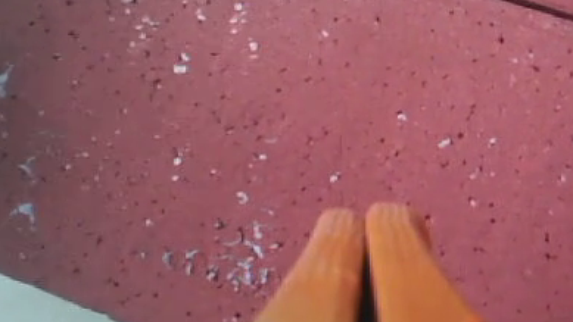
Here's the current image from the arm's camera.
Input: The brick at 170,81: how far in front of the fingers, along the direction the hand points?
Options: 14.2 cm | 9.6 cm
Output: 9.6 cm
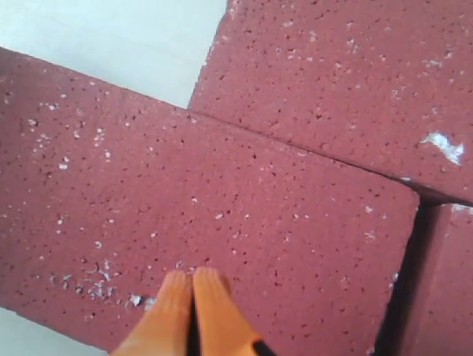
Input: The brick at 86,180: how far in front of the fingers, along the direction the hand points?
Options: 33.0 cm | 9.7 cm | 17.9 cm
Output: 9.7 cm
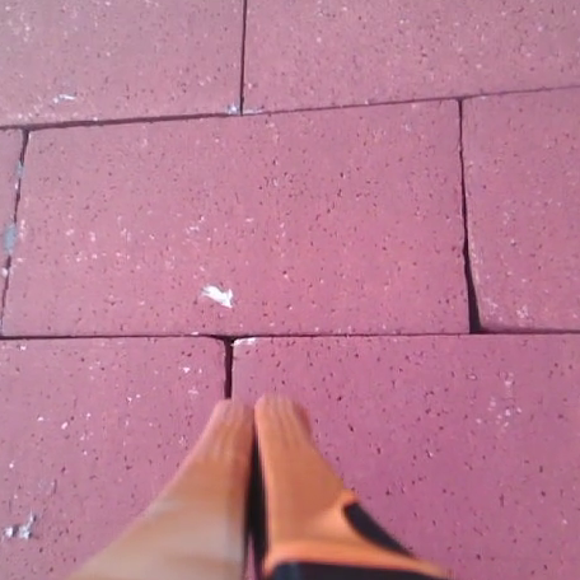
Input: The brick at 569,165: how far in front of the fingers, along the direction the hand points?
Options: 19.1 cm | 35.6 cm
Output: 19.1 cm
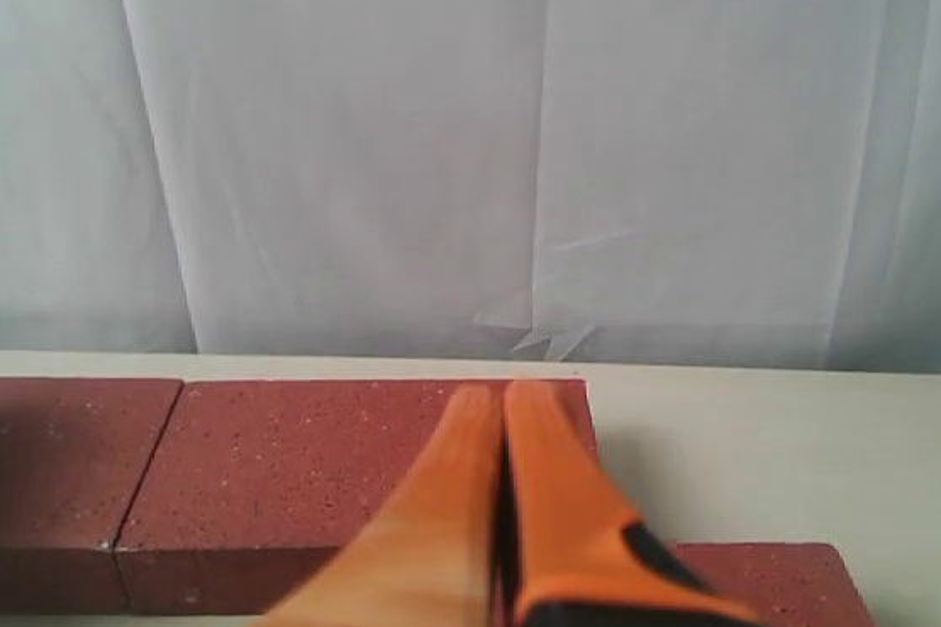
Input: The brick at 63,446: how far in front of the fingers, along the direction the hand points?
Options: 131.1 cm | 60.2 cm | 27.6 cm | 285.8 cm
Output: 27.6 cm
